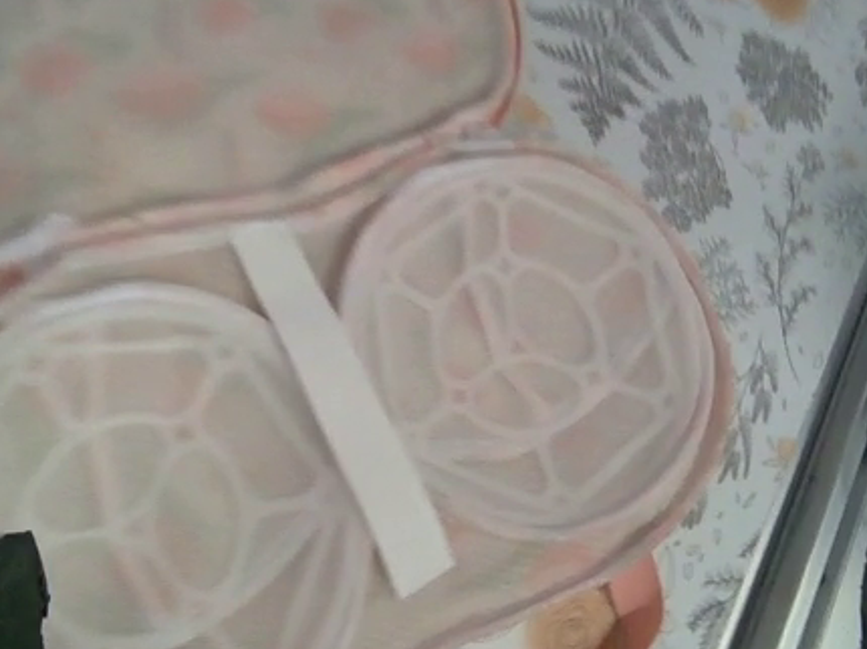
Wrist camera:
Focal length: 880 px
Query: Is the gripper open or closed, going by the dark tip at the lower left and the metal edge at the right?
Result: It looks open
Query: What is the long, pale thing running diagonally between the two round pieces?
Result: A flat white strip
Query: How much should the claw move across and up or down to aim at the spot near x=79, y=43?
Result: Shift 137 millimetres to the left and 8 millimetres up.
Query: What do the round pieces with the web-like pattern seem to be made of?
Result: They seem to be made of translucent, whitish plastic or silicone.
